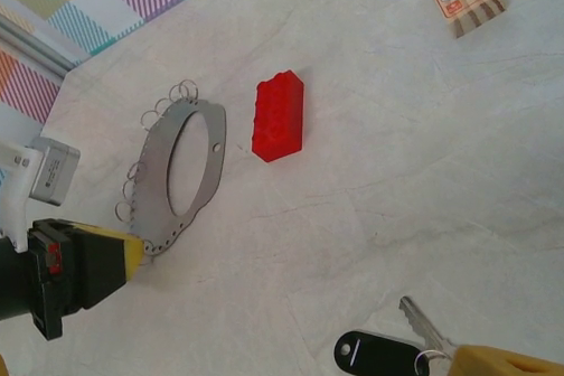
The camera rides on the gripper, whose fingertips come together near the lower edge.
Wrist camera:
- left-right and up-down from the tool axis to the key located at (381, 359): 8 cm to the right, 9 cm down
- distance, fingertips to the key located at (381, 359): 15 cm
